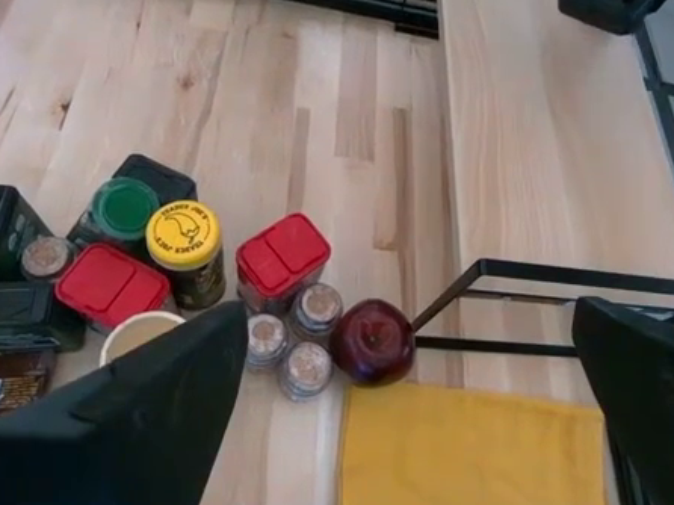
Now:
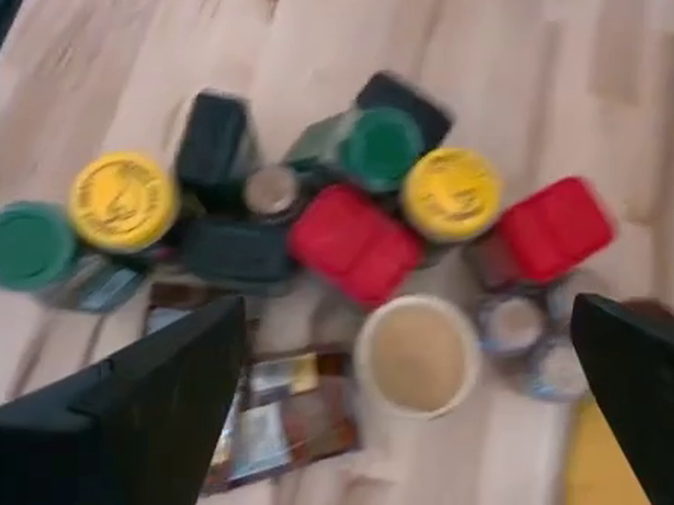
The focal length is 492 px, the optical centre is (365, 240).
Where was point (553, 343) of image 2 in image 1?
[299, 346]
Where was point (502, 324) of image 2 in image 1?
[253, 335]
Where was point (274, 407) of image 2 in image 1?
hidden
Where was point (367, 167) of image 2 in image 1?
[112, 222]
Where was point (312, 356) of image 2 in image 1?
hidden
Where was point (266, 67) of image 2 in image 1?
[57, 163]
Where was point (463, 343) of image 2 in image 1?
hidden
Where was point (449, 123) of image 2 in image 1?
[194, 185]
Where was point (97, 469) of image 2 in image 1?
on the gripper
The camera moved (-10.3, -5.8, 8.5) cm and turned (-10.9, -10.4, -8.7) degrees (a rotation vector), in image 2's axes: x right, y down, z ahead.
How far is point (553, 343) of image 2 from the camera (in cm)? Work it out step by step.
In image 1: (299, 346)
Lens distortion: small
Without the rotation = (299, 346) rotated by (10.9, 10.4, 8.7) degrees = (381, 246)
Shift in x = 381 − 553 = -172 px
Pixels from centre = 381 − 365 = 16 px
Depth = (focal length × move right − pixels from centre × move ahead) / shift = (492 × (-10.3) − 16 × 8.5) / (-172) = (-5067.6 − 136) / (-172) = -5203.6 / (-172) = 30.3 cm
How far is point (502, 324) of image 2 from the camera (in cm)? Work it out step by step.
In image 1: (253, 335)
Lens distortion: small
Without the rotation = (253, 335) rotated by (10.9, 10.4, 8.7) degrees = (340, 229)
Shift in x = 340 − 502 = -162 px
Pixels from centre = 340 − 365 = -25 px
Depth = (focal length × move right − pixels from centre × move ahead) / shift = (492 × (-10.3) − (-25) × 8.5) / (-162) = (-5067.6 − (-212.5)) / (-162) = -4855.1 / (-162) = 30.0 cm
